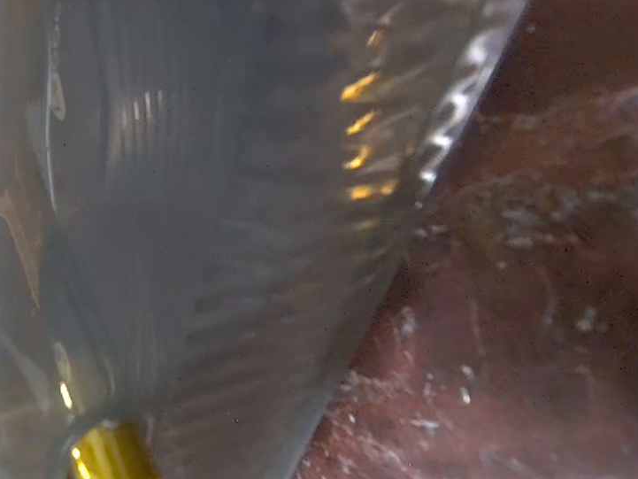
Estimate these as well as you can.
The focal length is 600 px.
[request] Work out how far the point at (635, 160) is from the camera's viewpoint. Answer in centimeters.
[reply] I'd say 10.1 cm.
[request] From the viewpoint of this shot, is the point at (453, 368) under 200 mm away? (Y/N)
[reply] Y
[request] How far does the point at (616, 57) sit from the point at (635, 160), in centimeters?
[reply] It comes to 1.4 cm.
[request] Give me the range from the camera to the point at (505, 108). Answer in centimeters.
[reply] Estimated at 11.2 cm.
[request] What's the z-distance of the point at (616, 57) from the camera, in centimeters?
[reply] The depth is 10.0 cm.
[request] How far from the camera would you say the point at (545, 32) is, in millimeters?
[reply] I'd estimate 105 mm.
